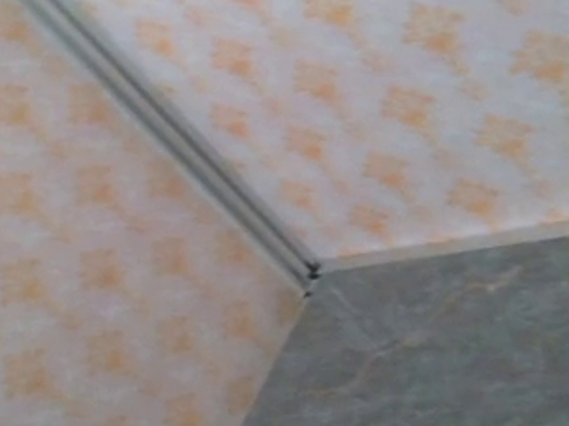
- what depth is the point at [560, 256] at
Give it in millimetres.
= 678
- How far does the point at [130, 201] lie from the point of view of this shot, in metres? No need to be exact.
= 0.86
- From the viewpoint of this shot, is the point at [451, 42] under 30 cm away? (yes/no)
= no
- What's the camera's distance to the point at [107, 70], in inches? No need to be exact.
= 33
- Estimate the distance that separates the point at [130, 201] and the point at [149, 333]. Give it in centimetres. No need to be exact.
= 16
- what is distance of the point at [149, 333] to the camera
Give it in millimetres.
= 841
